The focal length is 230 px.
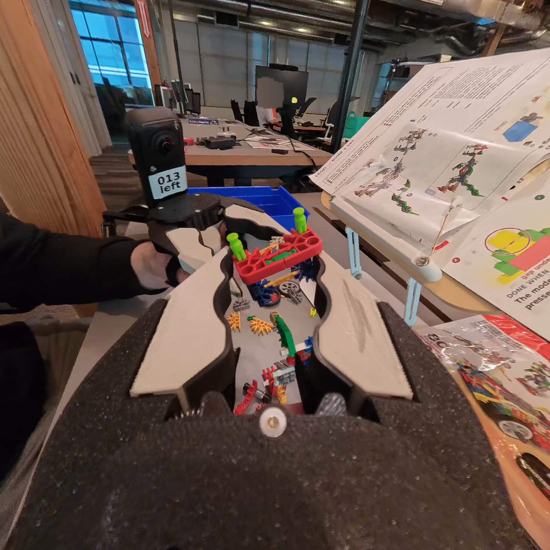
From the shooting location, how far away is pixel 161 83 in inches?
157.84

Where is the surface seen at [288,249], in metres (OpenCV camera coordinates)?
(0.007, -0.013, 0.122)

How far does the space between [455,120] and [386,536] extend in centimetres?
44.1

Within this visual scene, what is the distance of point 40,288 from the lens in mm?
348

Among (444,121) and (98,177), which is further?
(98,177)

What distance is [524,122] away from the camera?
0.840 feet

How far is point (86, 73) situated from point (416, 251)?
6381 millimetres

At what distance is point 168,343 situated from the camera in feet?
0.243

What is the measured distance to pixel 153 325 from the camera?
80mm

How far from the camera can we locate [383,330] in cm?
8.0

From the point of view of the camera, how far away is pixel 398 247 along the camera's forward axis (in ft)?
0.848

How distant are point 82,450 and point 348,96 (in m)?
1.335

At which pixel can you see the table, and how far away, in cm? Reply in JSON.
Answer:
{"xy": [119, 321], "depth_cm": 37.1}

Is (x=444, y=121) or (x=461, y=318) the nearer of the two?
(x=444, y=121)

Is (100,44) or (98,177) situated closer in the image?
(98,177)

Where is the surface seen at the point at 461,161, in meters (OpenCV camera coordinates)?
(0.219, -0.133, 0.271)

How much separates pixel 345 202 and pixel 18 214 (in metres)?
0.869

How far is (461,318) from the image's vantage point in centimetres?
42.8
